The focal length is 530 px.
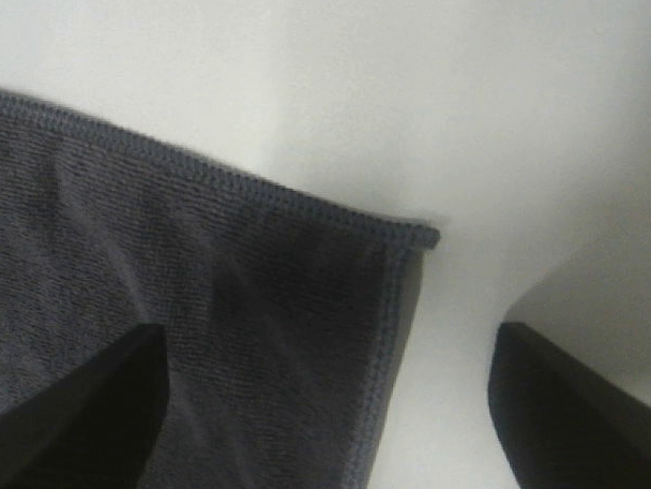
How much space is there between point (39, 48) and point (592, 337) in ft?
0.479

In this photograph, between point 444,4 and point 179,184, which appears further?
point 179,184

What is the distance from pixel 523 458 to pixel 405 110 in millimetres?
74

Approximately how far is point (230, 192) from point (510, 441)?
0.273ft

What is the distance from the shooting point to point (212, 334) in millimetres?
144

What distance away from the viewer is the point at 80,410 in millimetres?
83

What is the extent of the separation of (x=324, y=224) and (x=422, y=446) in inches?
2.43

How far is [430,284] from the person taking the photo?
123 millimetres

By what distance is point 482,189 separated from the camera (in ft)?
0.373

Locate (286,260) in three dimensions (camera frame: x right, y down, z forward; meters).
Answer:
(-0.010, 0.004, 0.131)

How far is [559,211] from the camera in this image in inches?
4.34

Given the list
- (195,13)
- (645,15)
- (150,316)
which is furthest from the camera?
(150,316)

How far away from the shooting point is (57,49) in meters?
0.131

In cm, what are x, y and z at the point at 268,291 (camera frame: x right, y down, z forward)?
(-1.4, 1.2, 13.5)

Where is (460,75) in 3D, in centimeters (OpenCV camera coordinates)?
(2.8, -3.4, 10.8)

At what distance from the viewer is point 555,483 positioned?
9.5 centimetres

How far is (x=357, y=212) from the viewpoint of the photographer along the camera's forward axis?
4.84 inches

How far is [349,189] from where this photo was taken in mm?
122

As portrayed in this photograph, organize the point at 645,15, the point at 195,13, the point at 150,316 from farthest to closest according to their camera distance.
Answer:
the point at 150,316 > the point at 195,13 > the point at 645,15

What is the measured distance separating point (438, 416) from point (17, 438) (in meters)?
0.092

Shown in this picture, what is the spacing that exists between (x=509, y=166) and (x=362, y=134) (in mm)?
32

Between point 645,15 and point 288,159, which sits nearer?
point 645,15

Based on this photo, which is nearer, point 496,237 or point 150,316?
point 496,237
